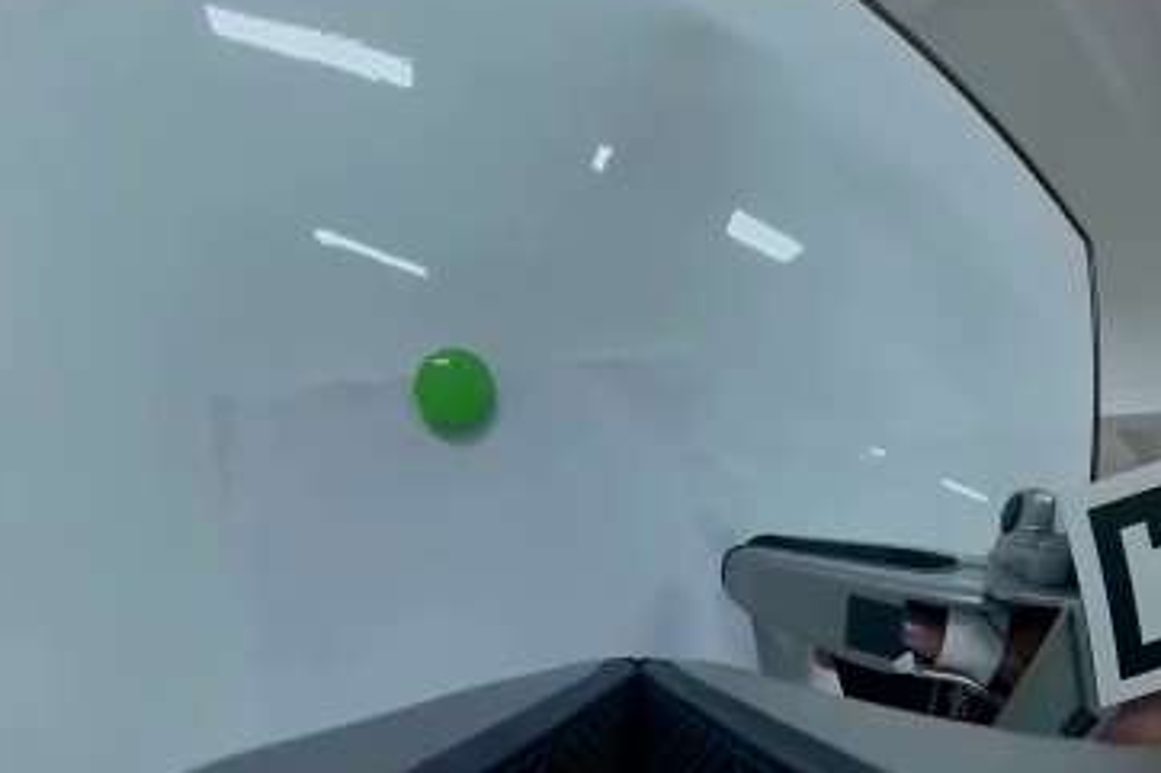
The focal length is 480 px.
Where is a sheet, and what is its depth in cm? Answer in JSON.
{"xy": [530, 527], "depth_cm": 19.1}
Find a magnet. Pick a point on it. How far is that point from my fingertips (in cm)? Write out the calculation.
Where the fingertips would meet: pixel (685, 643), depth ≈ 11.0 cm
Magnet: pixel (453, 392), depth ≈ 17.6 cm
Ahead = object depth − fingertip depth = 17.6 − 11.0 = 6.6 cm
Right of the fingertips ≈ -8.3 cm
Down from the fingertips ≈ -6.4 cm
Distance = √(ahead² + right² + down²) = √(6.6² + (-8.3)² + (-6.4)²) = 12.4 cm
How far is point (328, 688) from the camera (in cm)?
15.2
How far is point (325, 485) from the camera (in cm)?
16.0
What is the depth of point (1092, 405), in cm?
43.3
